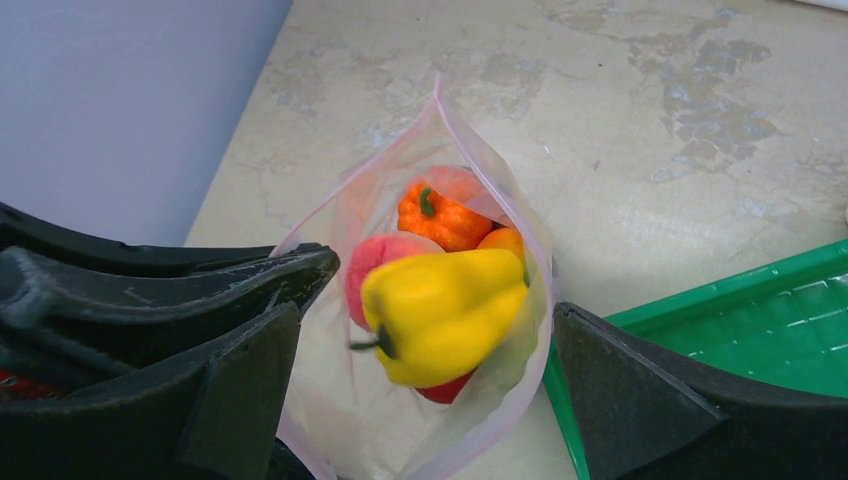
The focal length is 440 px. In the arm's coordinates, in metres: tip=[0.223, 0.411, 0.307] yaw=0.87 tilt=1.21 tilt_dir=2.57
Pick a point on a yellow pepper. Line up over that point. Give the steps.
Yellow pepper: pixel (443, 299)
Where the gripper would land: (472, 348)
Error right in the picture ≈ -0.010 m
Error up in the picture ≈ 0.021 m
Picture right, in the arm's axes = (cos(yaw), sin(yaw)) = (cos(0.87), sin(0.87)) = (0.645, 0.764)
Picture up, in the arm's axes = (-sin(yaw), cos(yaw)) = (-0.764, 0.645)
Move = error right × picture right + error up × picture up = -0.010 × (0.645, 0.764) + 0.021 × (-0.764, 0.645) = (-0.022, 0.006) m
New position = tip + move = (0.223, 0.411) + (-0.022, 0.006) = (0.201, 0.417) m
Distance to move = √((-0.022)² + 0.006²) = 0.023 m
Lined up already (within 0.02 m)? 0.023 ≥ 0.02, so no
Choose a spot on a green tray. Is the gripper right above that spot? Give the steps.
Green tray: pixel (758, 324)
Where the gripper would land: (472, 348)
Error right in the picture ≈ 0.193 m
Error up in the picture ≈ 0.040 m
Picture right, in the arm's axes = (cos(yaw), sin(yaw)) = (cos(0.87), sin(0.87)) = (0.645, 0.764)
Picture up, in the arm's axes = (-sin(yaw), cos(yaw)) = (-0.764, 0.645)
Move = error right × picture right + error up × picture up = 0.193 × (0.645, 0.764) + 0.040 × (-0.764, 0.645) = (0.094, 0.173) m
New position = tip + move = (0.223, 0.411) + (0.094, 0.173) = (0.317, 0.584) m
Distance to move = √(0.094² + 0.173²) = 0.197 m
Lined up (within 0.02 m)? 0.197 ≥ 0.02, so no
